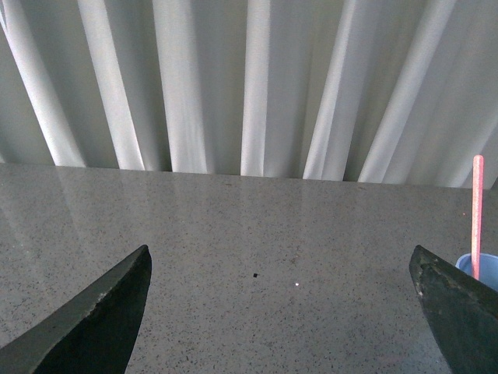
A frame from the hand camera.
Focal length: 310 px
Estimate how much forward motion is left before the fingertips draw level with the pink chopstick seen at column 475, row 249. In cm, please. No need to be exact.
approximately 15 cm
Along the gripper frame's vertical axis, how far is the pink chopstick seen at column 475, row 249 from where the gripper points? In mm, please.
down: 127 mm
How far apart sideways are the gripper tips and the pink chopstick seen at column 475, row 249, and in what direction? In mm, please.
right: 210 mm
